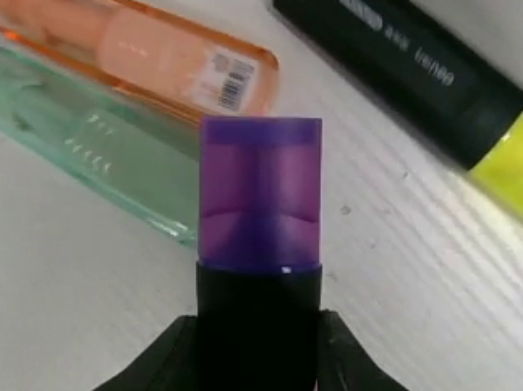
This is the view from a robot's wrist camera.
Input: Estimate the width of the purple cap located at (x=259, y=160): is it below 0.5 inches?
Output: nope
Input: In this photo, which way must the purple-capped highlighter located at (x=259, y=273) travel vertically to reach the purple cap located at (x=259, y=160): up or down?
Output: up
